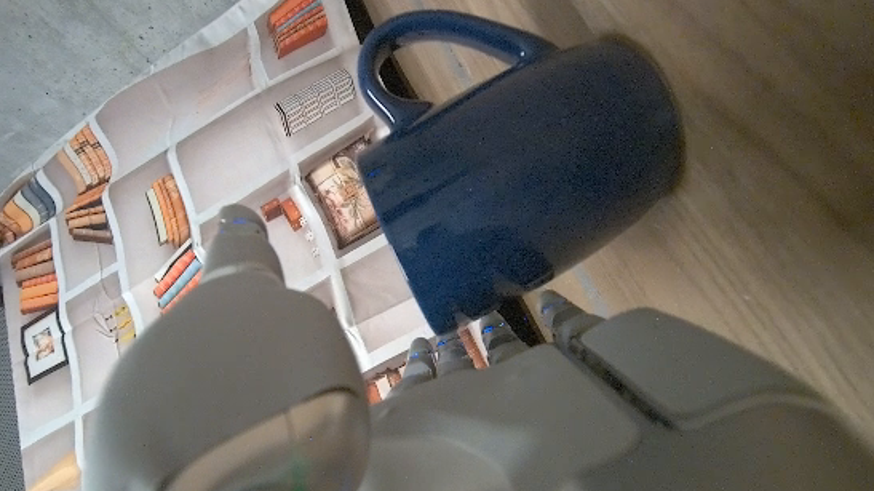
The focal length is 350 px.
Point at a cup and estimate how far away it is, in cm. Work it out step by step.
Pixel: (520, 160)
Edges: (373, 199), (649, 61)
Size in pixels = sqrt((649 - 373)**2 + (199 - 61)**2) = 309 px
True size ~ 10.4 cm
Depth = focal length * true size / size in pixels = 350 * 10.4 / 309 = 11.8 cm
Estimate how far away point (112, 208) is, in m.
0.658
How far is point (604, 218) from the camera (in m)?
0.124
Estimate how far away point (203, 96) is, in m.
0.679
